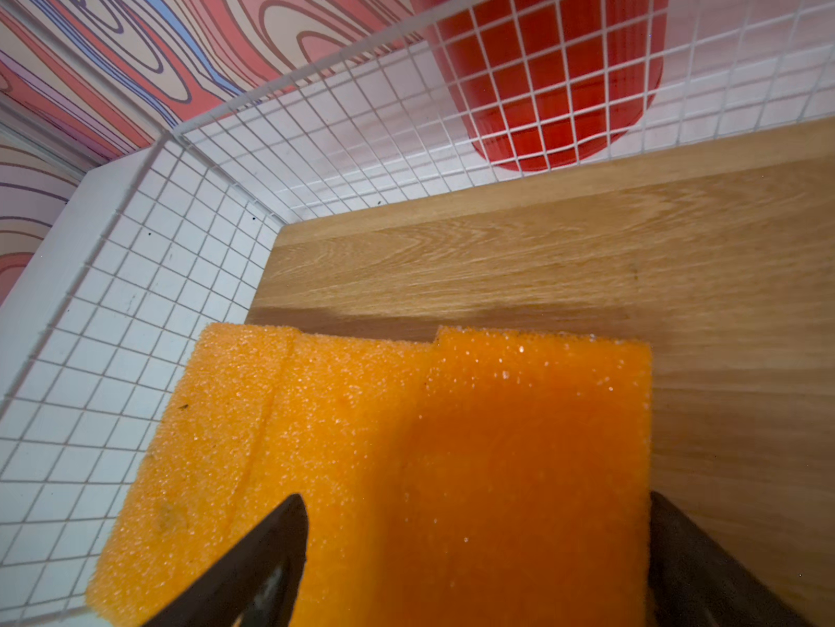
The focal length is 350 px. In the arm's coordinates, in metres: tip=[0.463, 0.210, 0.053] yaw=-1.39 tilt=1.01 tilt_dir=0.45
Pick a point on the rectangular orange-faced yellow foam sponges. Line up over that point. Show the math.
Rectangular orange-faced yellow foam sponges: pixel (528, 434)
Going straight down, the gripper lands at: (468, 512)
Error right in the image ≈ 0.019 m
Error up in the image ≈ 0.019 m
Image right, in the arm's axes = (cos(yaw), sin(yaw)) = (cos(-1.39), sin(-1.39)) = (0.180, -0.984)
Image up, in the arm's axes = (-sin(yaw), cos(yaw)) = (0.984, 0.180)
Move = error right × image right + error up × image up = 0.019 × (0.180, -0.984) + 0.019 × (0.984, 0.180) = (0.022, -0.015) m
Target = tip + move = (0.463, 0.210) + (0.022, -0.015) = (0.485, 0.195) m
Length of the move = √(0.022² + (-0.015)²) = 0.027 m
Lined up to begin with (within 0.02 m)? 0.027 ≥ 0.02, so no
